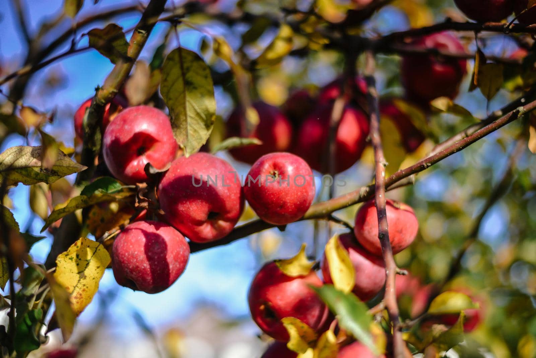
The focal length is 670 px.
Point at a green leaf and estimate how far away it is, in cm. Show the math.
Position in the image: (188, 97)
Endpoints: (181, 47), (195, 151)
Apparent size = sqrt((195 - 181)^2 + (151 - 47)^2) = 105 px
Physical size ≈ 8.5 cm
Depth = focal length * physical size / apparent size = 670 * 8.5 / 105 = 54.2 cm
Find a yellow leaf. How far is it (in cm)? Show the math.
Position in the image: (81, 271)
Endpoints: (73, 310), (88, 239)
Apparent size = sqrt((88 - 73)^2 + (310 - 239)^2) = 73 px
Physical size ≈ 5.5 cm
Depth = focal length * physical size / apparent size = 670 * 5.5 / 73 = 50.5 cm
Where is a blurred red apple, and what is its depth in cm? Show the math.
Position in the image: (285, 301)
Endpoints: (250, 292), (328, 312)
Apparent size = sqrt((328 - 250)^2 + (312 - 292)^2) = 81 px
Physical size ≈ 6.7 cm
Depth = focal length * physical size / apparent size = 670 * 6.7 / 81 = 55.4 cm
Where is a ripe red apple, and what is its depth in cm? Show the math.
Position in the image: (201, 196)
Endpoints: (182, 157), (221, 237)
Apparent size = sqrt((221 - 182)^2 + (237 - 157)^2) = 89 px
Physical size ≈ 7.2 cm
Depth = focal length * physical size / apparent size = 670 * 7.2 / 89 = 54.2 cm
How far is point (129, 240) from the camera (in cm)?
50.7
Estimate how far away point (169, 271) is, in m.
0.517
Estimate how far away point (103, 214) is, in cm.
55.7
